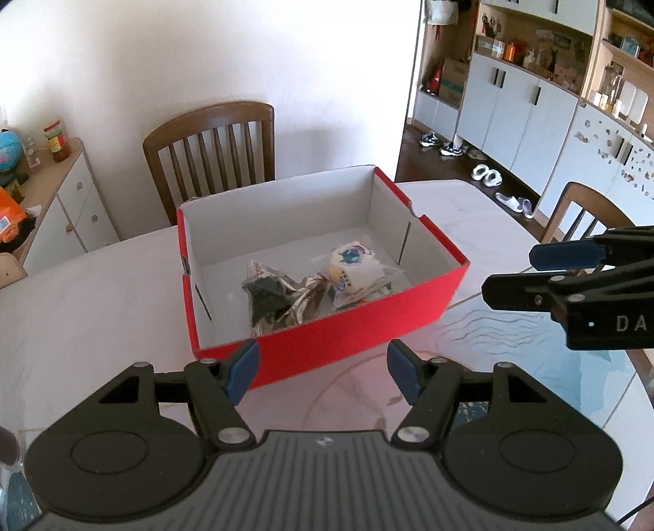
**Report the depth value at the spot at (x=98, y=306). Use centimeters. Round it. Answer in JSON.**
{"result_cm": 36}

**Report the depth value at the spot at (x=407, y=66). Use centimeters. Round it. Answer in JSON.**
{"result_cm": 100}

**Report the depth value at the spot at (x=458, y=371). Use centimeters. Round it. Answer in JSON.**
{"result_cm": 9}

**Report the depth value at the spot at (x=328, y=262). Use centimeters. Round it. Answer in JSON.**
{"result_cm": 43}

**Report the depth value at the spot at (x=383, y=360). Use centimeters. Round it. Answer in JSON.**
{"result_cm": 33}

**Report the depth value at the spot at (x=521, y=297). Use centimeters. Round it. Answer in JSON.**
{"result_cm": 12}

